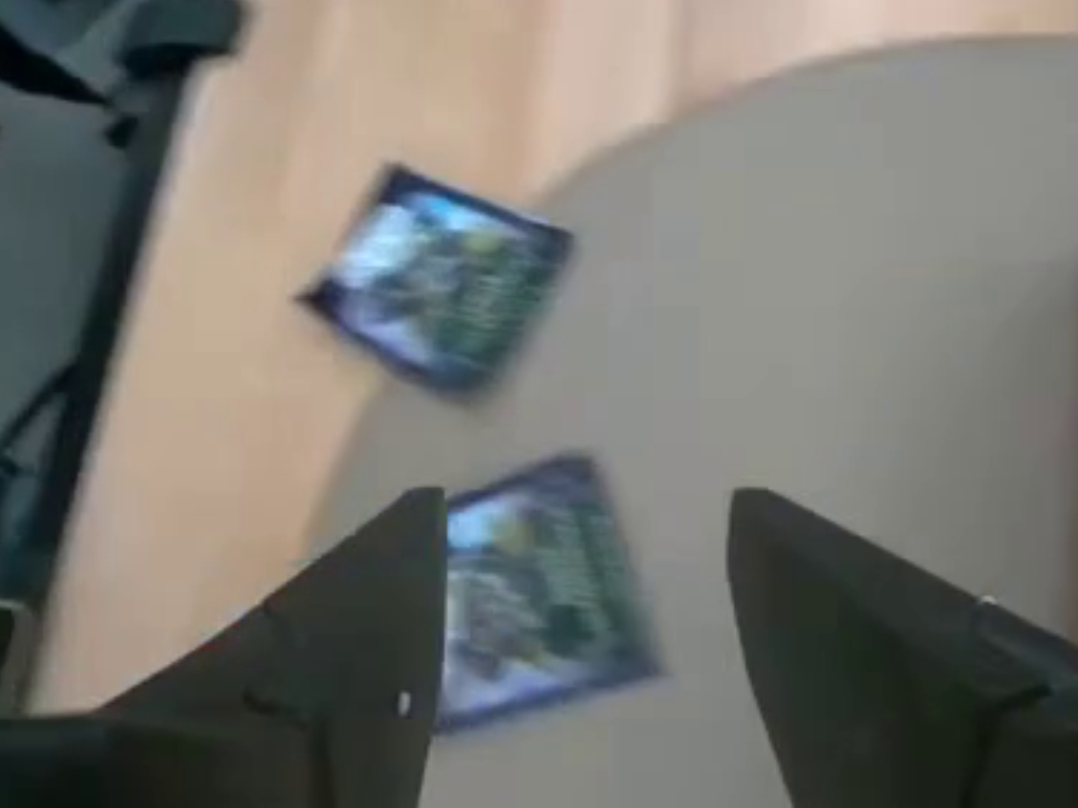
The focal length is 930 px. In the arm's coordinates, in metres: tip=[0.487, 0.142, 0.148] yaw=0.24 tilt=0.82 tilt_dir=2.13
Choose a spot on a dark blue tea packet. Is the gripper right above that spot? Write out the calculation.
Dark blue tea packet: pixel (437, 287)
Where the gripper would land: (733, 663)
Offset right in the image ≈ -0.083 m
Offset up in the image ≈ 0.117 m
Image right, in the arm's axes = (cos(yaw), sin(yaw)) = (cos(0.24), sin(0.24)) = (0.971, 0.238)
Image up, in the arm's axes = (-sin(yaw), cos(yaw)) = (-0.238, 0.971)
Move = offset right × image right + offset up × image up = -0.083 × (0.971, 0.238) + 0.117 × (-0.238, 0.971) = (-0.108, 0.094) m
Target = tip + move = (0.487, 0.142) + (-0.108, 0.094) = (0.379, 0.236) m
Length of the move = √((-0.108)² + 0.094²) = 0.143 m
Lined up (within 0.02 m)? 0.143 ≥ 0.02, so no
